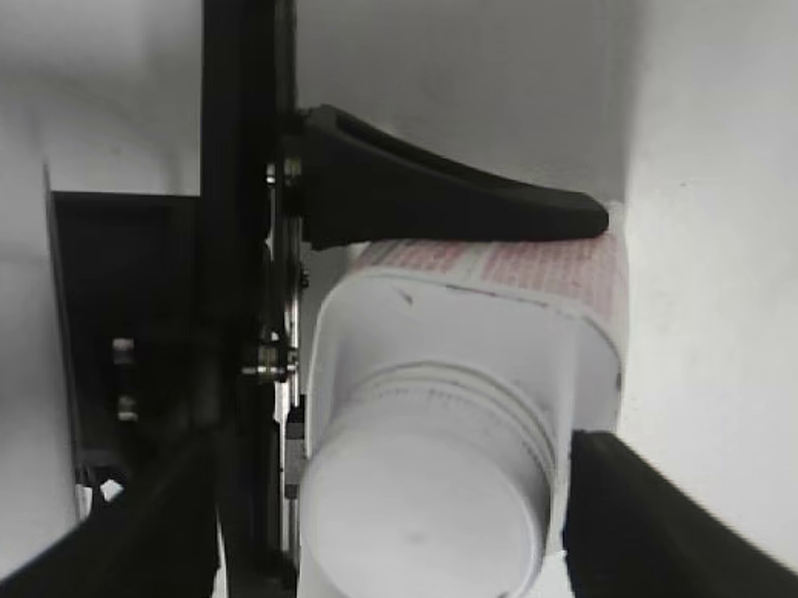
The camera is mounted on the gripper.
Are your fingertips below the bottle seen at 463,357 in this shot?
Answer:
yes
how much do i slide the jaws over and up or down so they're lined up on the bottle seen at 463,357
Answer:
right by 1.2 cm, up by 1.7 cm
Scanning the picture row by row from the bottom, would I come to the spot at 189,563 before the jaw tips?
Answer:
yes
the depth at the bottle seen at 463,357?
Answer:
~12.7 cm
